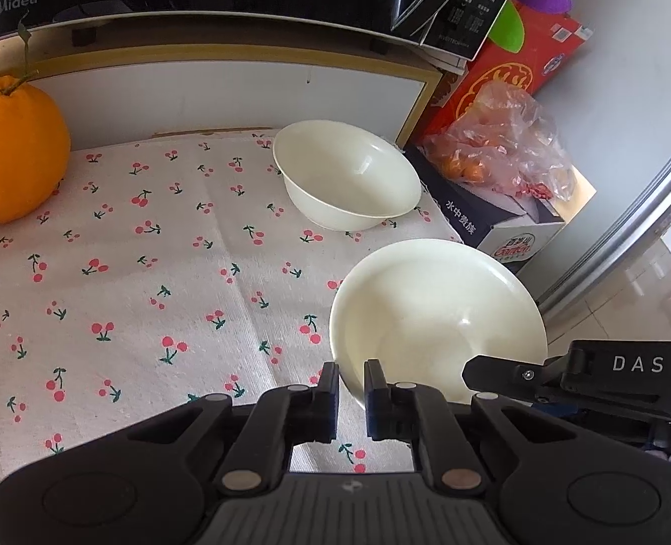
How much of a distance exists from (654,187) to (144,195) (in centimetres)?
74.1

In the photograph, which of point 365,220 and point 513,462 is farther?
point 365,220

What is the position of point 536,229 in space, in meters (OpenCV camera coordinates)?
(0.353, -0.078, 0.589)

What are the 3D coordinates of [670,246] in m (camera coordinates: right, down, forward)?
(2.141, -0.191, 1.665)

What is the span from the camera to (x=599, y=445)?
5.8 cm

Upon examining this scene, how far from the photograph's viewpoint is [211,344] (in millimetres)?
198

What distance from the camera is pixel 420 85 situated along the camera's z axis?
397 millimetres

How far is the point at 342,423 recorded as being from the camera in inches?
7.62

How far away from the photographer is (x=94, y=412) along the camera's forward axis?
0.496 ft

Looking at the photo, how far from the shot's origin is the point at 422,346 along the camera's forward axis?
0.201 m

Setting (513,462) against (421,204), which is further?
(421,204)

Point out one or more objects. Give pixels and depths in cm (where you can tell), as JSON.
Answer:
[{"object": "large orange fruit", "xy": [10, 149]}, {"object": "cherry-print cloth", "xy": [128, 269], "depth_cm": 20.6}]

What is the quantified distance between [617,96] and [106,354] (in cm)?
80.1

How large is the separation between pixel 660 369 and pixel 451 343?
12.4 centimetres

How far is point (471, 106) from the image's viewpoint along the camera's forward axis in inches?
21.43

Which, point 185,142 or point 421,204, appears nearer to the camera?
point 185,142

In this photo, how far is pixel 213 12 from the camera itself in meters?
0.204

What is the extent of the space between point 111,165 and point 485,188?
520mm
